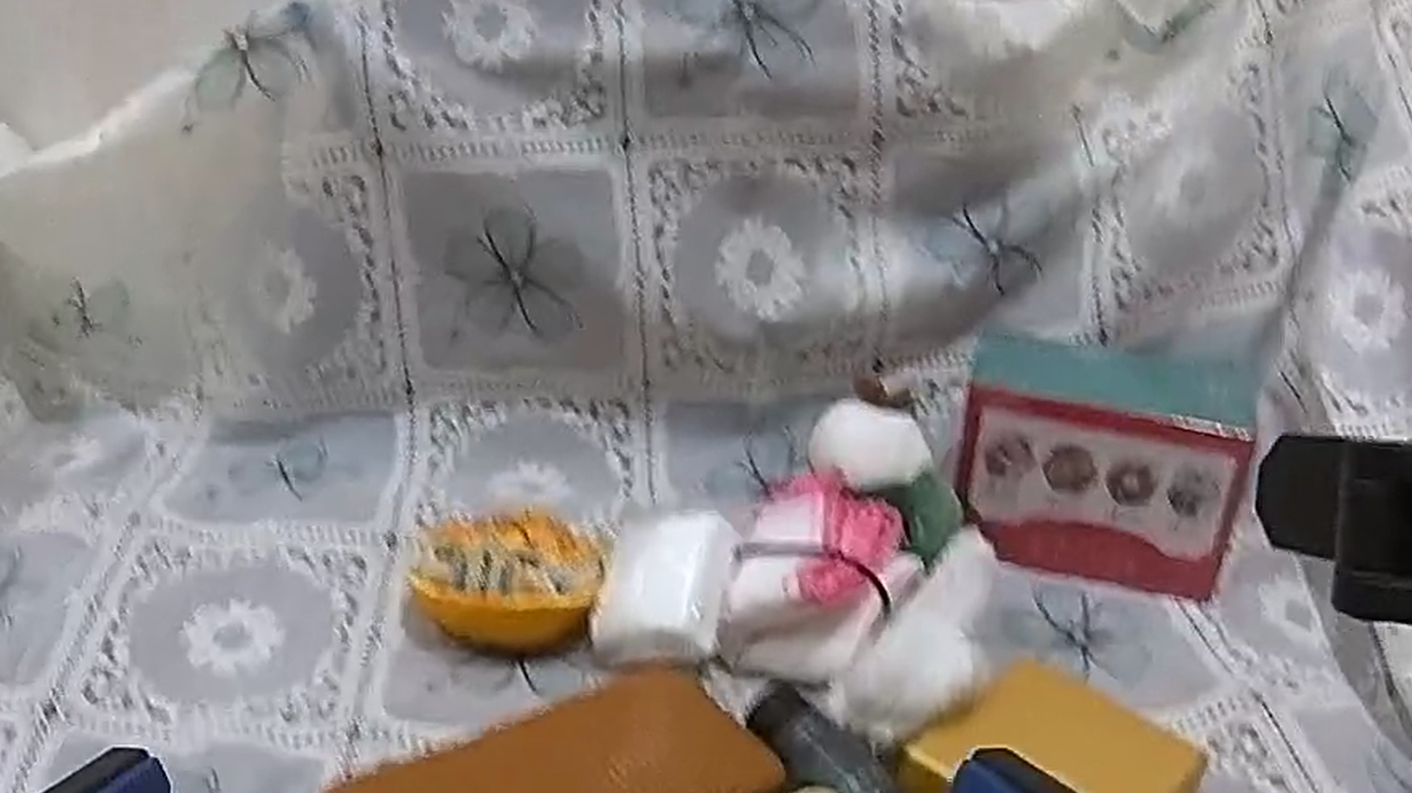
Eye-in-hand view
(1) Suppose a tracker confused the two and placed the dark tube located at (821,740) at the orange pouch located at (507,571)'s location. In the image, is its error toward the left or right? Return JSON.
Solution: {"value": "left"}
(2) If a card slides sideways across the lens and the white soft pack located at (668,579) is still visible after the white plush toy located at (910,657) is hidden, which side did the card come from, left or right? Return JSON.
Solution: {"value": "right"}
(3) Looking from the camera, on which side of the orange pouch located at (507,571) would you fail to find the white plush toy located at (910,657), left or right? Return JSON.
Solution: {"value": "left"}
